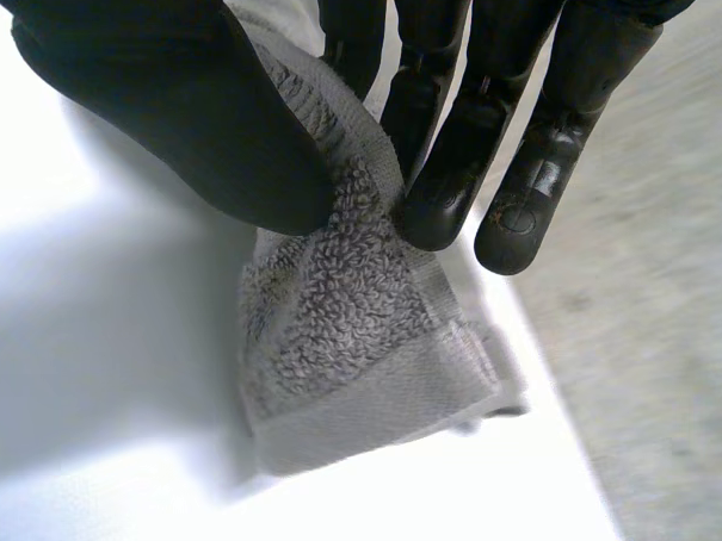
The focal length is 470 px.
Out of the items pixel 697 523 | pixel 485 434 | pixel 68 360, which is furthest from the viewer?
pixel 697 523

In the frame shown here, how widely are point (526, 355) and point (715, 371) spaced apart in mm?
204

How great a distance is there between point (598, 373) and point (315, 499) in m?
0.505

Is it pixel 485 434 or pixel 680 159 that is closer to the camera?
pixel 485 434

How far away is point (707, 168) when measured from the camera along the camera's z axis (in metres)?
0.539

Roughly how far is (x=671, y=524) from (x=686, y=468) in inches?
2.69

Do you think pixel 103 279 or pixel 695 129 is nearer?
pixel 103 279

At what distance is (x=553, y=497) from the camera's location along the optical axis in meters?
0.430

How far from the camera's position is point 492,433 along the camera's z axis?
14.97 inches

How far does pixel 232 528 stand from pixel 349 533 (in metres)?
0.061

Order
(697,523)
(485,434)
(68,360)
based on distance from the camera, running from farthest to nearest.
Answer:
(697,523), (485,434), (68,360)

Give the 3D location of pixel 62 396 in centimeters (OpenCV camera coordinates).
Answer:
(-9.3, 3.9, 14.6)

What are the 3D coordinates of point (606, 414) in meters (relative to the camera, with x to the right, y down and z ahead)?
(0.306, 0.179, 0.583)

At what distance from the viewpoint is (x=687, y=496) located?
53.6 cm

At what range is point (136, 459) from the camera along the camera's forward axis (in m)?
0.153

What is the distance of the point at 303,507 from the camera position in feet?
0.637

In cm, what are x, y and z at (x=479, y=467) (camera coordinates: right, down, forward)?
(8.3, 13.9, 33.3)

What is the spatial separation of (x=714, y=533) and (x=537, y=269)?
0.349 meters

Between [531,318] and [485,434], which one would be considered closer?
[485,434]

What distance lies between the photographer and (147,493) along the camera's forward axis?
15.2 cm

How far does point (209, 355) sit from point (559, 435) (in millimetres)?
477

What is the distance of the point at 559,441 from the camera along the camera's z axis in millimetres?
524

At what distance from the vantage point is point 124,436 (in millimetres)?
153
